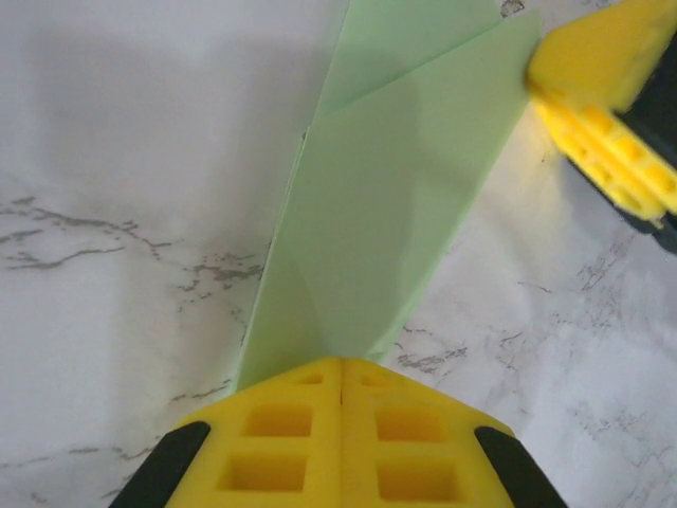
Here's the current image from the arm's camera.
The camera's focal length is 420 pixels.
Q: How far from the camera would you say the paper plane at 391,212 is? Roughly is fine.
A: 4 in.
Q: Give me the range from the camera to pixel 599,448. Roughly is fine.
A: 8 in.
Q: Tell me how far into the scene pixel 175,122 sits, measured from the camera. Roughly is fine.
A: 3 in.
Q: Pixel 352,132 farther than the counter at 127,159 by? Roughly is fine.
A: 1 in.
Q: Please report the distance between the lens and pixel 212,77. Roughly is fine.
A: 3 in.
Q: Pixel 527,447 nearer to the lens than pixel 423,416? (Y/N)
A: N.
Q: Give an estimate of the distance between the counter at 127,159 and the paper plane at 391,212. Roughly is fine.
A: 2 in.
